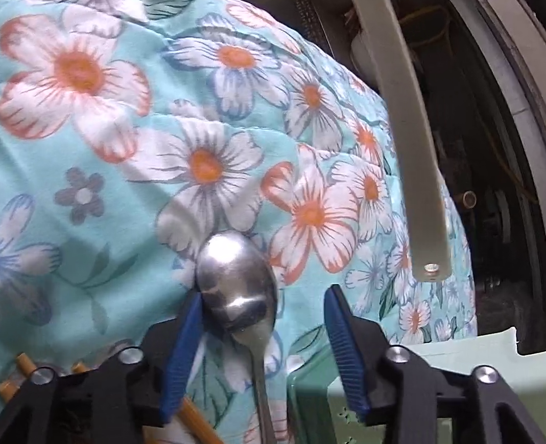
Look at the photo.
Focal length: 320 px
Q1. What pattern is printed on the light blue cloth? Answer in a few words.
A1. Large flowers with orange centres

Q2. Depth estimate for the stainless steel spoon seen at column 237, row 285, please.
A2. 11.7 cm

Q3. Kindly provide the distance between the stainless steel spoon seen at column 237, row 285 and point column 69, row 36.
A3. 12.4 cm

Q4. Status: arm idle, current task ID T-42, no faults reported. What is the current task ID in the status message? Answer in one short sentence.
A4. The current task ID is T-42.

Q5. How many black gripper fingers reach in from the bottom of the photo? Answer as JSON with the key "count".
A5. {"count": 2}

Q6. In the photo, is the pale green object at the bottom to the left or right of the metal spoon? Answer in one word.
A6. Right

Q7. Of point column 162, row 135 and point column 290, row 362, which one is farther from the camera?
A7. point column 290, row 362

